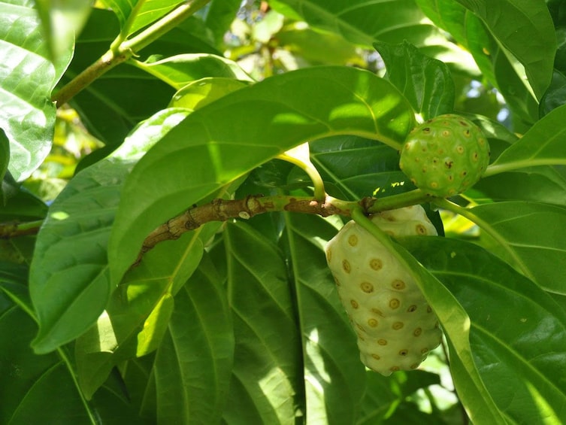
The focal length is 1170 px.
camera distance the surface at (364, 293) minus the green leaf at (251, 142) = 11.5 cm
camera distance the surface at (285, 226) minus the surface at (46, 290) = 35.6 cm
the brown branch at (241, 213) observed depth = 68.8 cm
the surface at (419, 69) range from camera = 75.6 cm
distance from the brown branch at (241, 213) to the green leaf at (251, 142) = 8.6 cm
